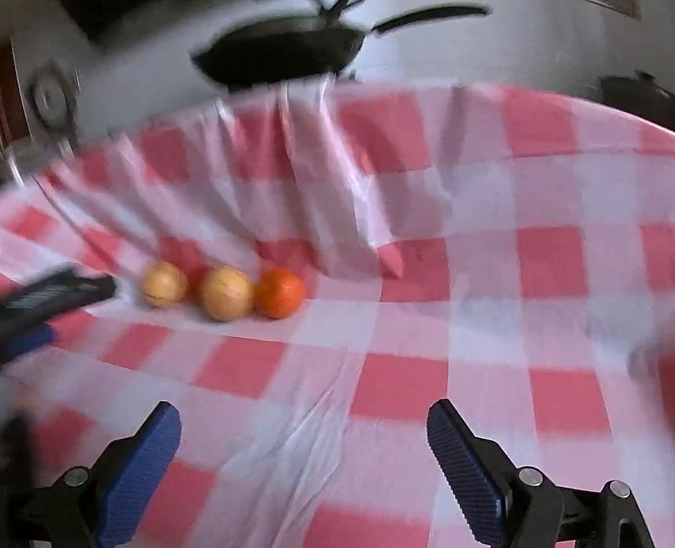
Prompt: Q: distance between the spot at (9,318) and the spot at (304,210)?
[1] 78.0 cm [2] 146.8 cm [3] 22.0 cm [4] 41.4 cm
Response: 3

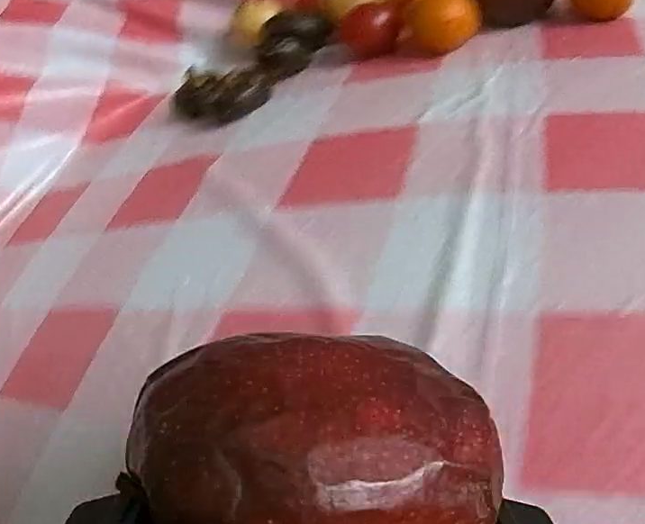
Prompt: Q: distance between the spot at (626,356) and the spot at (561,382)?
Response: 2.1 cm

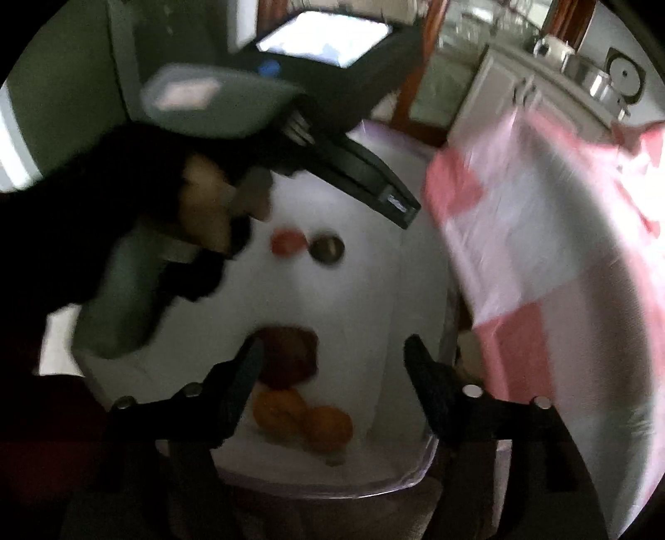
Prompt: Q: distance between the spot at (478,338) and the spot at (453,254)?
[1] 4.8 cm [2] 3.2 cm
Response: 1

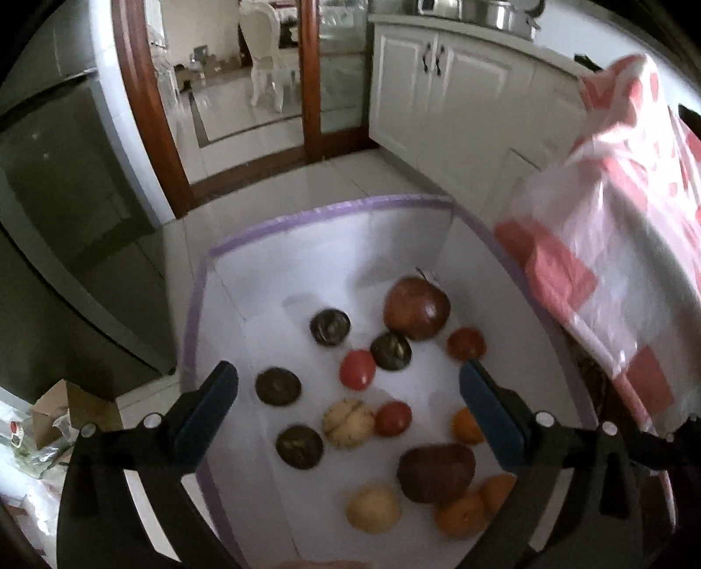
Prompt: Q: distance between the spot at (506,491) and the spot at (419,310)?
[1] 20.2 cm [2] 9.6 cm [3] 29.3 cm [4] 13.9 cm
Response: 1

